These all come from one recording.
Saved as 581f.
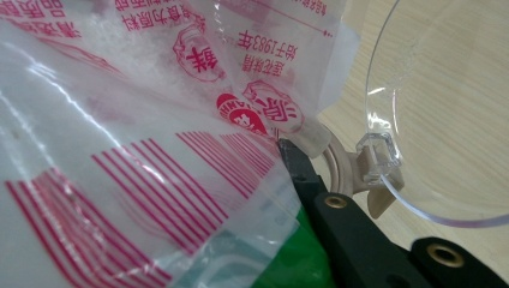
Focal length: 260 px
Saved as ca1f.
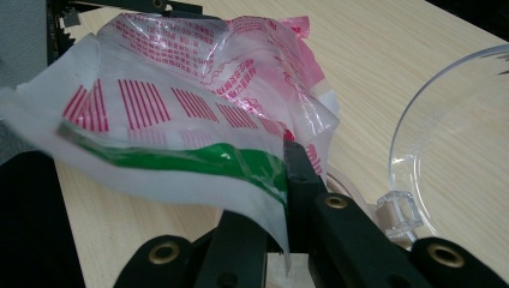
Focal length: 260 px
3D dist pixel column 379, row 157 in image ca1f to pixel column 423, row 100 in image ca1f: 0.162 meters
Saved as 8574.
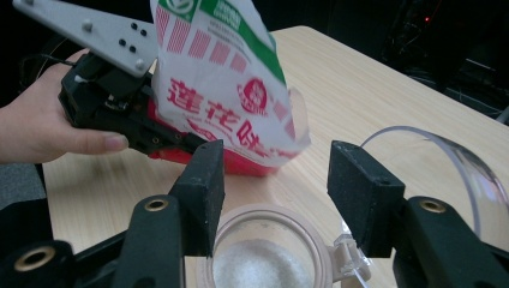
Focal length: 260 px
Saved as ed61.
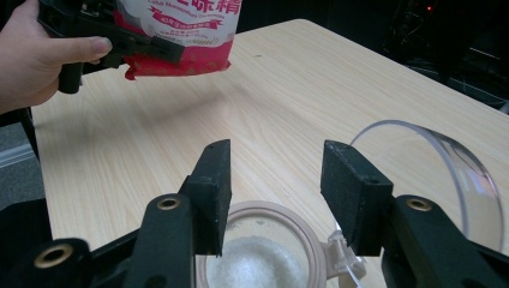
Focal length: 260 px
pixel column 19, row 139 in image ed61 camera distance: 1.190 meters
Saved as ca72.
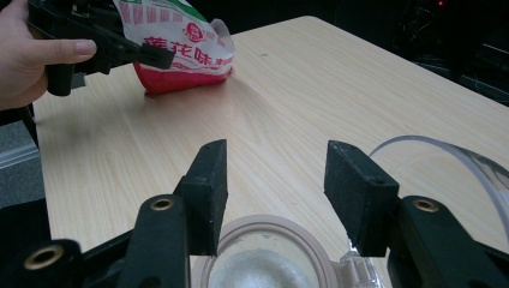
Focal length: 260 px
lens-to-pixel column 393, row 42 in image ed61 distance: 1.698 meters
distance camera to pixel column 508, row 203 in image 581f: 0.196 meters
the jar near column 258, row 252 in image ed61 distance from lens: 0.170 meters
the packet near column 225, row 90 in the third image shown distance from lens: 0.193 meters
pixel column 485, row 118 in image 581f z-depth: 0.235 meters
